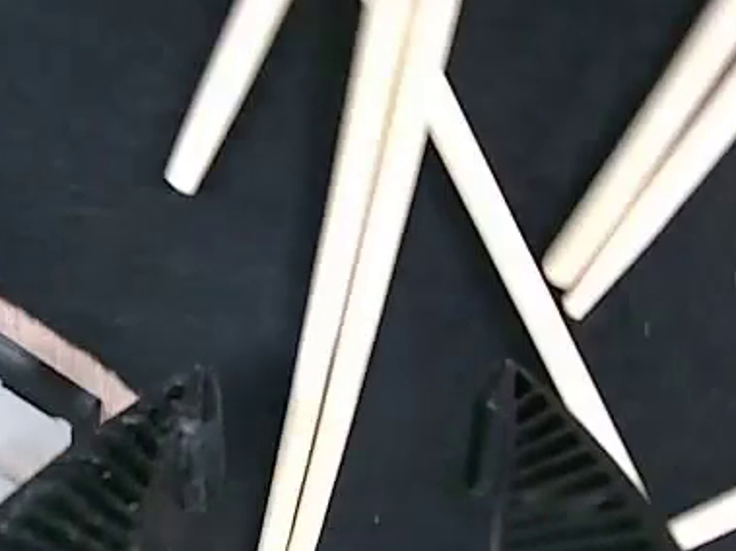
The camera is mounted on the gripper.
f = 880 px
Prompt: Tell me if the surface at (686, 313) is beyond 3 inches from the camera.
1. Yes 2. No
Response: 1

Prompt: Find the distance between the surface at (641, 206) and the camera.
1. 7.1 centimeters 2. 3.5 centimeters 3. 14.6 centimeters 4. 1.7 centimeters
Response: 3

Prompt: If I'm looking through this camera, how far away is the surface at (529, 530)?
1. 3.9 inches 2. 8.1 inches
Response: 1

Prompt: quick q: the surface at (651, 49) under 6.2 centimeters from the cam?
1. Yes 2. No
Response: 2

